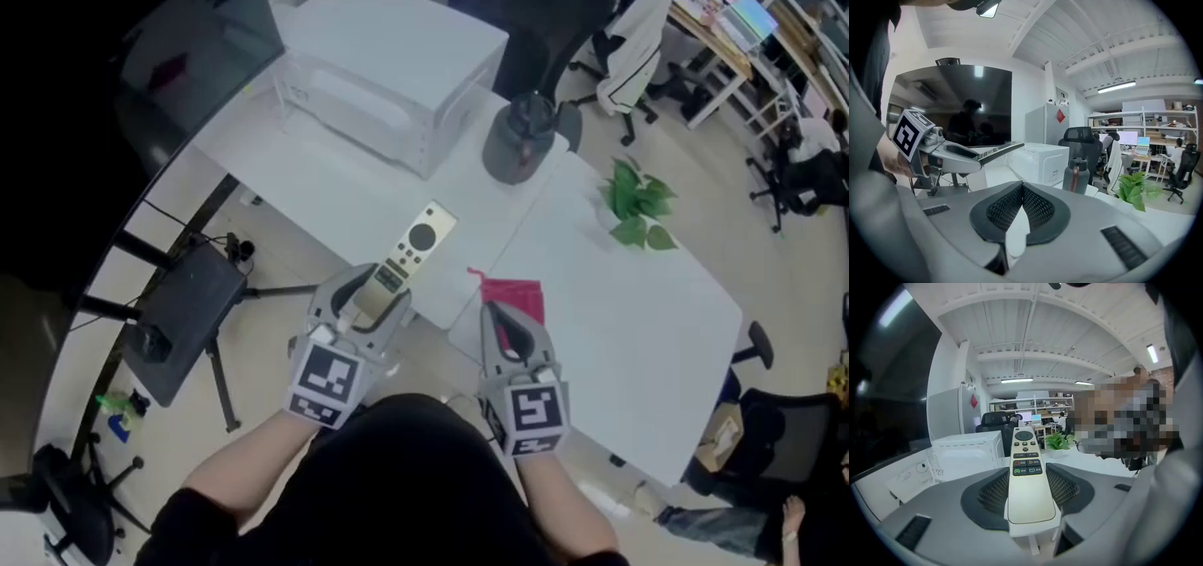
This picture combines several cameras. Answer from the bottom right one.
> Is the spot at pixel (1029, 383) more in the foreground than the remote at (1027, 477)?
No.
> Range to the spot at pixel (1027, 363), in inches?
99.7 in.
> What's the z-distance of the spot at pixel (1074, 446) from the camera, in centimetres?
80.7 cm.
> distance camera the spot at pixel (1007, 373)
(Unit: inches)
121.0 in.
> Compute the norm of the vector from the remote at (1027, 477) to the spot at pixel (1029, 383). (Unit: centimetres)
426.8 cm.
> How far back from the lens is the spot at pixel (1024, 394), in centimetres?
404.8 cm.
